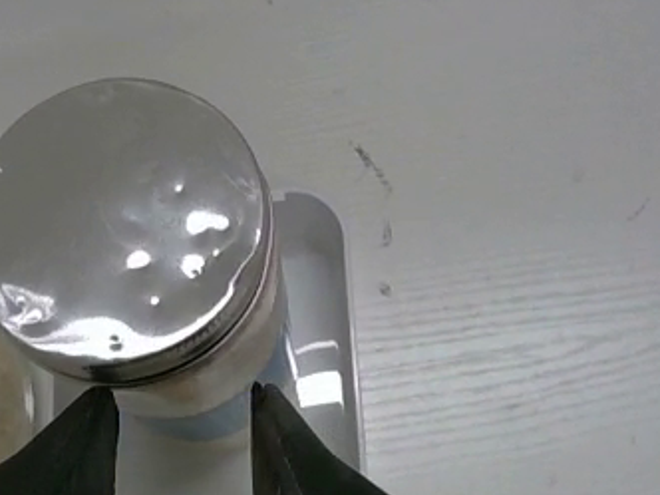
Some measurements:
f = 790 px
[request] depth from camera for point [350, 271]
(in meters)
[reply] 0.29
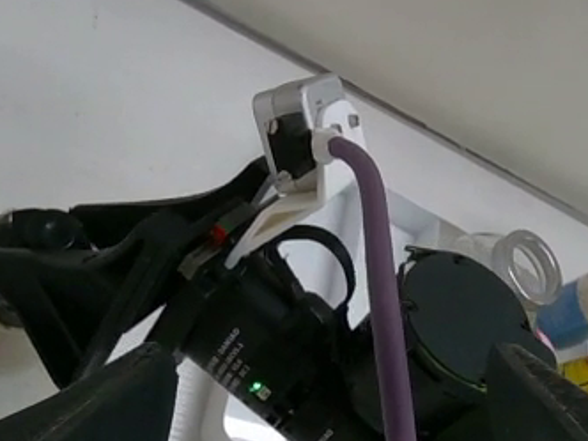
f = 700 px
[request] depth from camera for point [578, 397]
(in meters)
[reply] 0.10
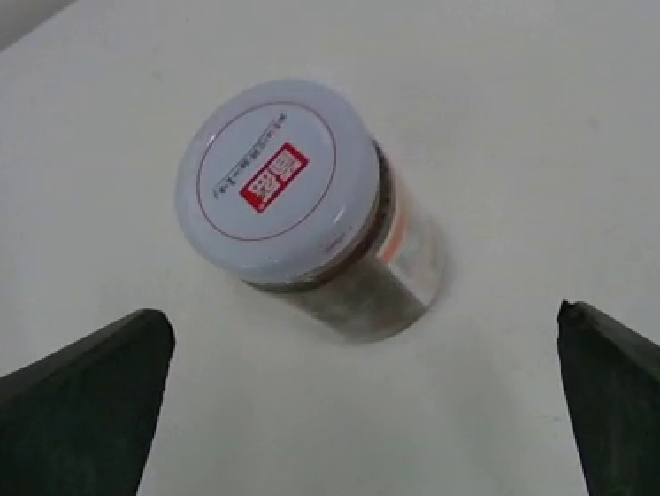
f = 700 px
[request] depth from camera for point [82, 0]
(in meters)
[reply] 0.41
